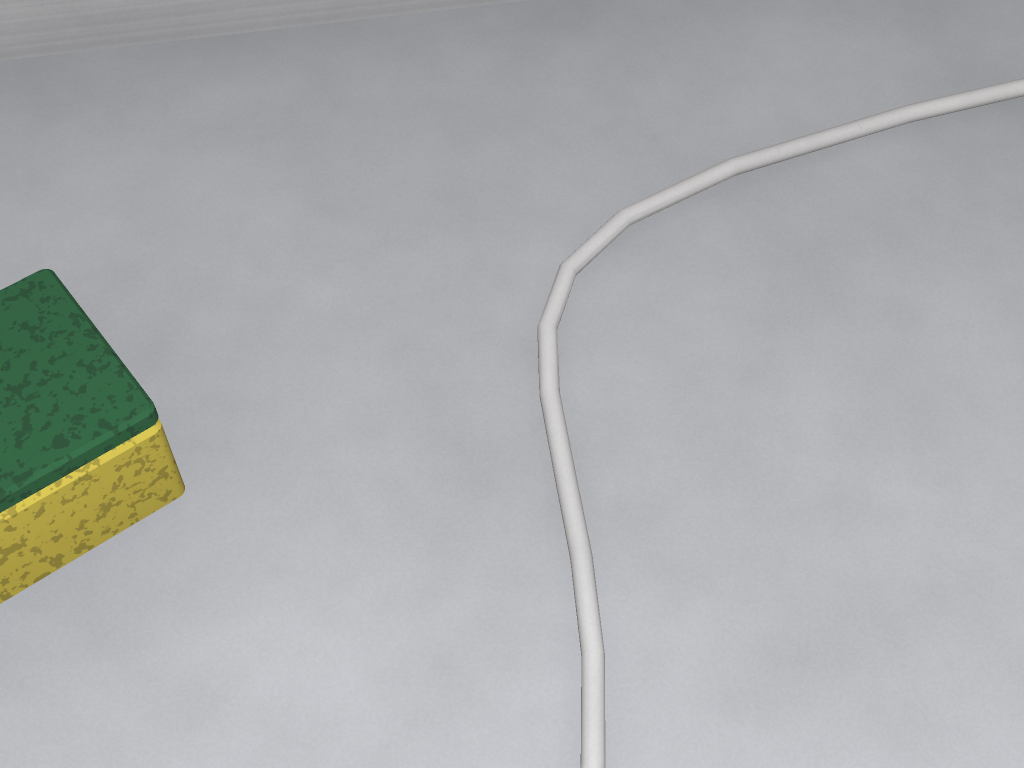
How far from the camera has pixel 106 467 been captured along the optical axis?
31.9 cm

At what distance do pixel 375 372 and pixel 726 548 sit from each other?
10.2 cm

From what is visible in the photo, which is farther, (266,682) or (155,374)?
(155,374)

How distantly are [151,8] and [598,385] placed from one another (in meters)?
0.194

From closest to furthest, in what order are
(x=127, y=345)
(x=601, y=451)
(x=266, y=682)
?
(x=266, y=682) < (x=601, y=451) < (x=127, y=345)

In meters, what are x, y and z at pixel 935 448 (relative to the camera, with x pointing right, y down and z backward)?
(0.106, 0.016, -0.351)

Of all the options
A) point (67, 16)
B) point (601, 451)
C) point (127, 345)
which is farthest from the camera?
point (67, 16)

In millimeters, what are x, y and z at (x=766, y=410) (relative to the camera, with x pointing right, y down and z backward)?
(65, 7, -359)

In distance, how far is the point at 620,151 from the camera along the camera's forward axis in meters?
0.417

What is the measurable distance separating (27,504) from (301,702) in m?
0.075

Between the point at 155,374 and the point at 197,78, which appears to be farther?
the point at 197,78

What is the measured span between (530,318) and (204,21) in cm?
15.6

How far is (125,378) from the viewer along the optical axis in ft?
1.056

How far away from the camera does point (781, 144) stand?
1.344 feet

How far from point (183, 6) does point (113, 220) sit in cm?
8.1

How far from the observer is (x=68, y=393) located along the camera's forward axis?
32.0 cm

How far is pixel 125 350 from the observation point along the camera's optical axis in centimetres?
37.4

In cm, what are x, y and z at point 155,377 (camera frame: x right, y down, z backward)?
(-9.4, -0.2, -36.9)

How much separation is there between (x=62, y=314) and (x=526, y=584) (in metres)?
0.127

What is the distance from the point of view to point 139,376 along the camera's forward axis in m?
0.369

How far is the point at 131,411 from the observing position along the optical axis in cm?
31.6

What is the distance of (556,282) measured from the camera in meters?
0.380
